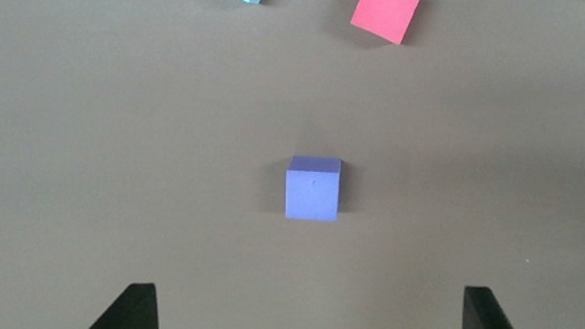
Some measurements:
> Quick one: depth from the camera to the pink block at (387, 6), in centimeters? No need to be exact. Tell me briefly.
56 cm from the camera.
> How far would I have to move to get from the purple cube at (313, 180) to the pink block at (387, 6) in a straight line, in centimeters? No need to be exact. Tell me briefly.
roughly 21 cm
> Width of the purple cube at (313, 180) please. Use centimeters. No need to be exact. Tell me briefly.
The purple cube at (313, 180): about 6 cm.
